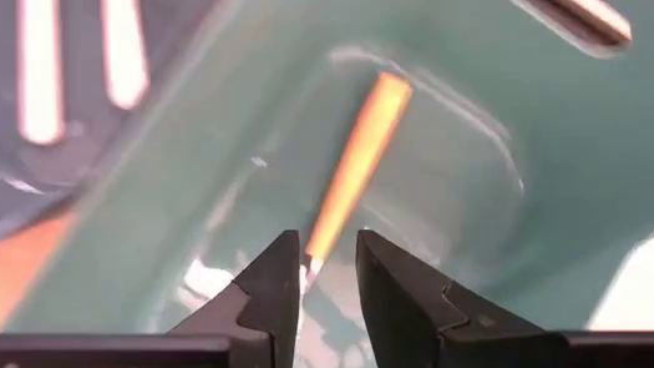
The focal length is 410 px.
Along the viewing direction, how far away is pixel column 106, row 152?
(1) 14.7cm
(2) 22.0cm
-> (2)
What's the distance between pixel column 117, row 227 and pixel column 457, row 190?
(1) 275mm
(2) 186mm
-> (2)
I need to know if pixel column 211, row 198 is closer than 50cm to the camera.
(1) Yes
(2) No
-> (1)
